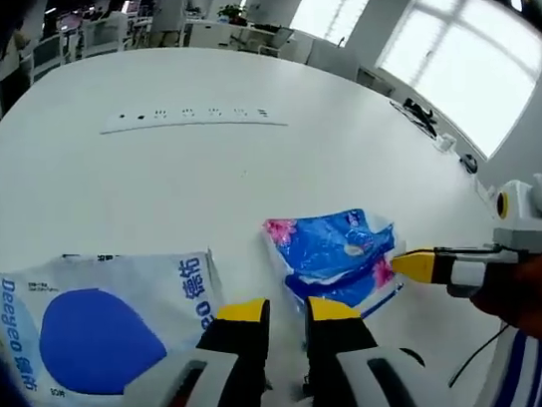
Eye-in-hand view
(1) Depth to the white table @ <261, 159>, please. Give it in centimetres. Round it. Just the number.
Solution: 25
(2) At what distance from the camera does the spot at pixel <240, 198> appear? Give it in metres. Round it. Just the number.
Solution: 0.20
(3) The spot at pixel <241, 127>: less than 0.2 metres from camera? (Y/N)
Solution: N.
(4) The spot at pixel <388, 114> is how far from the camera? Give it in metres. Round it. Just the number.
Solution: 0.72
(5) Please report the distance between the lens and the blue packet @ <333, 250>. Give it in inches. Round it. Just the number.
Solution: 7
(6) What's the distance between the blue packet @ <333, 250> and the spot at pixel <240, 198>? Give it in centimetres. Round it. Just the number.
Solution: 10
